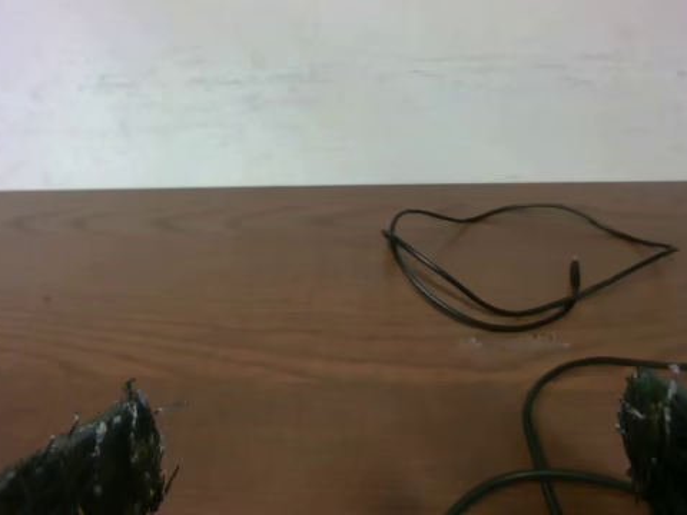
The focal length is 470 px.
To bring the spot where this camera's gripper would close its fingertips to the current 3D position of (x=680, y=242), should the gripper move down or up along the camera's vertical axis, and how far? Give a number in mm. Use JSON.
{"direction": "up", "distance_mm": 49}

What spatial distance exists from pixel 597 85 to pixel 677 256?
21.6 cm

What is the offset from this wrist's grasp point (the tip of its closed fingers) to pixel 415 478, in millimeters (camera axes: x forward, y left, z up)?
(165, -35, -90)

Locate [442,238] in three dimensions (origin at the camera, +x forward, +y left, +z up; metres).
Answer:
(0.486, -0.106, 0.020)

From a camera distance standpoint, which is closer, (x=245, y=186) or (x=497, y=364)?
(x=497, y=364)

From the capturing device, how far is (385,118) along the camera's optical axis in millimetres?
564

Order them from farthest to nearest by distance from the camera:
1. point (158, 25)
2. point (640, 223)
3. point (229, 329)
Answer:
1. point (158, 25)
2. point (640, 223)
3. point (229, 329)

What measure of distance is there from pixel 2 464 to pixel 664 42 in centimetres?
68.5

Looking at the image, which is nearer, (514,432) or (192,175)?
(514,432)

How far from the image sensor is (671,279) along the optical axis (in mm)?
388

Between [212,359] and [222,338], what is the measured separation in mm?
24

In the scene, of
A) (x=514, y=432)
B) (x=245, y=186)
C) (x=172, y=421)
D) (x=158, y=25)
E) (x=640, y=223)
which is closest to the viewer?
(x=514, y=432)

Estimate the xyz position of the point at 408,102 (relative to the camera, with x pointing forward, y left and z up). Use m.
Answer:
(0.550, -0.078, 0.186)

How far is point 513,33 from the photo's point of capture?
0.495 m

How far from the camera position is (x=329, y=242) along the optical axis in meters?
0.498

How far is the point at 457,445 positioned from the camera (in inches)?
10.81

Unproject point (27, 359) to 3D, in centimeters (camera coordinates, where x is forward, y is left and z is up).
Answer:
(38.1, 24.8, -8.1)

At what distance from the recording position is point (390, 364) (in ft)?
1.108

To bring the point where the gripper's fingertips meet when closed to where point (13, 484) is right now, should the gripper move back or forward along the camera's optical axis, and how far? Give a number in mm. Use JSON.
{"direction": "back", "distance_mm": 27}

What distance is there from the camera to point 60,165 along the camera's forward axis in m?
0.675

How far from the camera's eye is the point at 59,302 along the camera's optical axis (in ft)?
1.468

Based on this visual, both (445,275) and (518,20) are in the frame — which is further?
(518,20)

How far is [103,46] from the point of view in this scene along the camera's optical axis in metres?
0.580

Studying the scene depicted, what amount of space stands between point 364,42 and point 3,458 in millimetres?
493

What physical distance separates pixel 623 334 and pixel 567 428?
10.9cm

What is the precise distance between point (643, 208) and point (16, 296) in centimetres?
65.7

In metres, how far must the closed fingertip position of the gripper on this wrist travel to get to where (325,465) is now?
0.200
